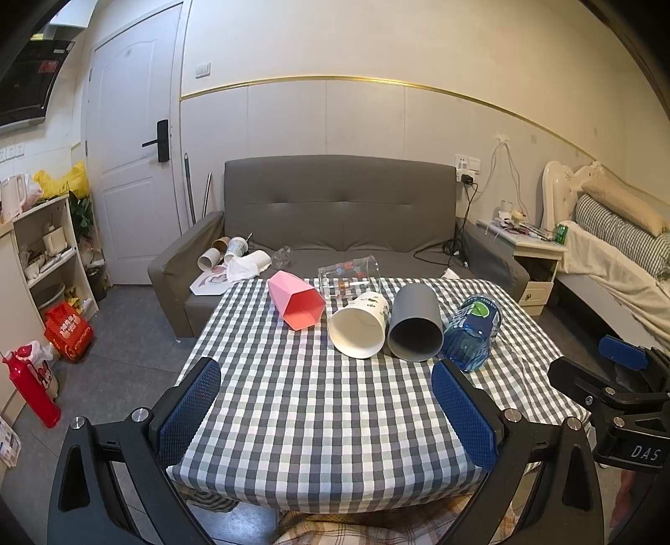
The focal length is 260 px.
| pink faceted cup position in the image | (296, 304) |
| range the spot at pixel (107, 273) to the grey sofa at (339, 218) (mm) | 1758 |
